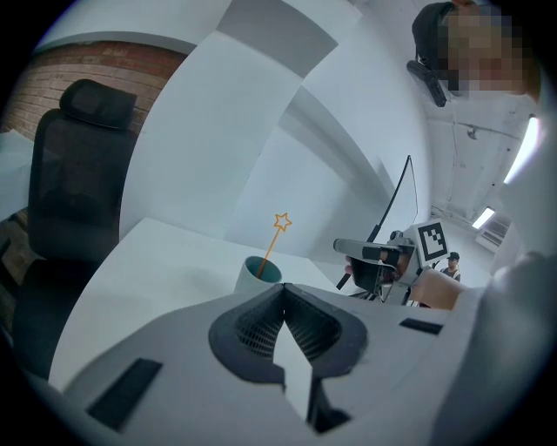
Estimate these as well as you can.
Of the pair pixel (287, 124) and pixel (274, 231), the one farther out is pixel (274, 231).
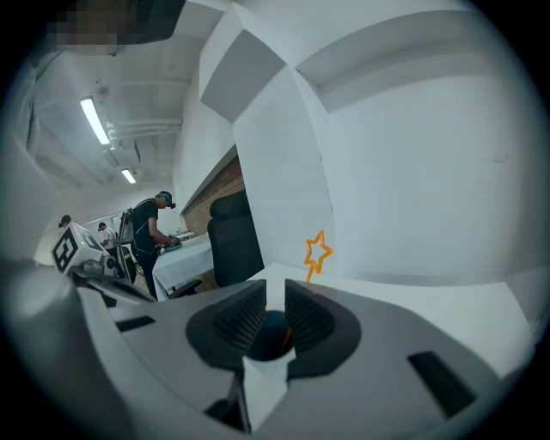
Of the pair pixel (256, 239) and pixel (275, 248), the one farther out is pixel (256, 239).
